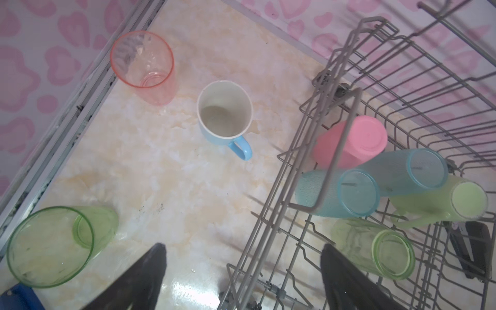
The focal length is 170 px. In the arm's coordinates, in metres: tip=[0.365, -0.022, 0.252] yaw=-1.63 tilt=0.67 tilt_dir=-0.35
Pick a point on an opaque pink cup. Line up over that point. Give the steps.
Opaque pink cup: at (367, 137)
Spot straight below the gripper: (210, 206)
Offset right in the image ≈ 0.211 m
Offset up in the image ≈ 0.100 m
Image right, in the arm's axes = (cos(yaw), sin(yaw)) = (cos(-1.63), sin(-1.63)) = (-0.059, -0.998)
Image up, in the arm's axes = (-sin(yaw), cos(yaw)) = (0.998, -0.059)
Move = offset right * image right + offset up * image up = 0.211 * (-0.059, -0.998) + 0.100 * (0.998, -0.059) = (0.087, -0.216) m
Goal = tip + move = (0.365, -0.022) + (0.087, -0.216) = (0.452, -0.238) m
Length of the move = sqrt(0.087^2 + (-0.216)^2) = 0.233 m
Already lined up (within 0.02 m)? 0.233 >= 0.02, so no
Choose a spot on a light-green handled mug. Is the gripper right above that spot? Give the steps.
Light-green handled mug: at (436, 206)
Spot straight below the gripper: (210, 206)
Offset right in the image ≈ 0.346 m
Offset up in the image ≈ 0.005 m
Image right, in the arm's axes = (cos(yaw), sin(yaw)) = (cos(-1.63), sin(-1.63)) = (-0.059, -0.998)
Image up, in the arm's axes = (-sin(yaw), cos(yaw)) = (0.998, -0.059)
Move = offset right * image right + offset up * image up = 0.346 * (-0.059, -0.998) + 0.005 * (0.998, -0.059) = (-0.015, -0.346) m
Goal = tip + move = (0.365, -0.022) + (-0.015, -0.346) = (0.350, -0.368) m
Length of the move = sqrt((-0.015)^2 + (-0.346)^2) = 0.346 m
Lined up (within 0.02 m)? 0.346 >= 0.02, so no
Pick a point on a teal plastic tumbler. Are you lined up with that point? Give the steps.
Teal plastic tumbler: at (352, 197)
Spot straight below the gripper: (210, 206)
Offset right in the image ≈ 0.168 m
Offset up in the image ≈ 0.022 m
Image right, in the arm's axes = (cos(yaw), sin(yaw)) = (cos(-1.63), sin(-1.63)) = (-0.059, -0.998)
Image up, in the arm's axes = (-sin(yaw), cos(yaw)) = (0.998, -0.059)
Move = offset right * image right + offset up * image up = 0.168 * (-0.059, -0.998) + 0.022 * (0.998, -0.059) = (0.012, -0.169) m
Goal = tip + move = (0.365, -0.022) + (0.012, -0.169) = (0.377, -0.191) m
Length of the move = sqrt(0.012^2 + (-0.169)^2) = 0.169 m
Lined up (within 0.02 m)? 0.169 >= 0.02, so no
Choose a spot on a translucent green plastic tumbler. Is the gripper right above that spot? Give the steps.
Translucent green plastic tumbler: at (379, 251)
Spot straight below the gripper: (210, 206)
Offset right in the image ≈ 0.236 m
Offset up in the image ≈ -0.052 m
Image right, in the arm's axes = (cos(yaw), sin(yaw)) = (cos(-1.63), sin(-1.63)) = (-0.059, -0.998)
Image up, in the arm's axes = (-sin(yaw), cos(yaw)) = (0.998, -0.059)
Move = offset right * image right + offset up * image up = 0.236 * (-0.059, -0.998) + (-0.052) * (0.998, -0.059) = (-0.066, -0.232) m
Goal = tip + move = (0.365, -0.022) + (-0.066, -0.232) = (0.299, -0.254) m
Length of the move = sqrt((-0.066)^2 + (-0.232)^2) = 0.241 m
Lined up (within 0.02 m)? 0.241 >= 0.02, so no
